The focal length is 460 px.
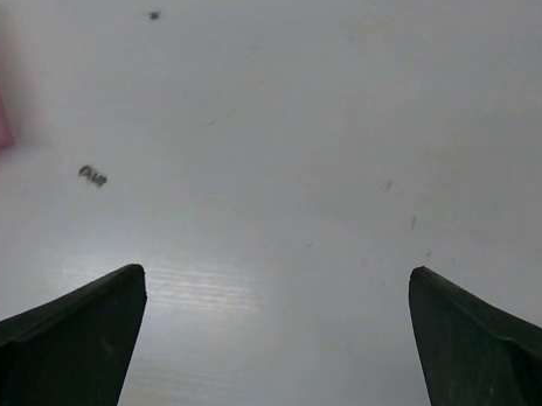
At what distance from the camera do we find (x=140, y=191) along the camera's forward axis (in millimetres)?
410

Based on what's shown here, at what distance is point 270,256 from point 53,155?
22.3 cm

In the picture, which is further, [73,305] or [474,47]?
[474,47]

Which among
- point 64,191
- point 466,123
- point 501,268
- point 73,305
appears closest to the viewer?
point 73,305

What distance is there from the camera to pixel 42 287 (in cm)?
40.0

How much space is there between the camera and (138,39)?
0.449m

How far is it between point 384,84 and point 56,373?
0.369 meters

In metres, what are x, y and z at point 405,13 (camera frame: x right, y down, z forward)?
(0.124, -0.174, 0.418)

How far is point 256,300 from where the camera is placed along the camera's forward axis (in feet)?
1.223

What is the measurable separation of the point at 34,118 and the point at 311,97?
10.27 inches

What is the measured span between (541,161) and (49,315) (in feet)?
1.269

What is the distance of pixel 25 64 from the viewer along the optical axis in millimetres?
459

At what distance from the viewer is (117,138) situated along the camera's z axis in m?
0.426

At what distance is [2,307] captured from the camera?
400mm

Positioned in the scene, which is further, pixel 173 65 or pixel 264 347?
pixel 173 65

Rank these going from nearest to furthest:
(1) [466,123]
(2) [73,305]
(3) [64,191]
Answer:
(2) [73,305] < (1) [466,123] < (3) [64,191]

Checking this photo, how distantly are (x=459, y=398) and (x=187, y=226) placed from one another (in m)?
0.318

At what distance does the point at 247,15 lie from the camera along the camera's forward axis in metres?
0.440

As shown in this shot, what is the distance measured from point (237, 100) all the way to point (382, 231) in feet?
0.570

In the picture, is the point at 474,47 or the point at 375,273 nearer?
the point at 375,273

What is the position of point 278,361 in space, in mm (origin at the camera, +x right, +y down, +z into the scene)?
(6, 125, 359)

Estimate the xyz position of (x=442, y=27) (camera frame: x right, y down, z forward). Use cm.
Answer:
(15.5, -15.9, 41.0)

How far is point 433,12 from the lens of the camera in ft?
1.361
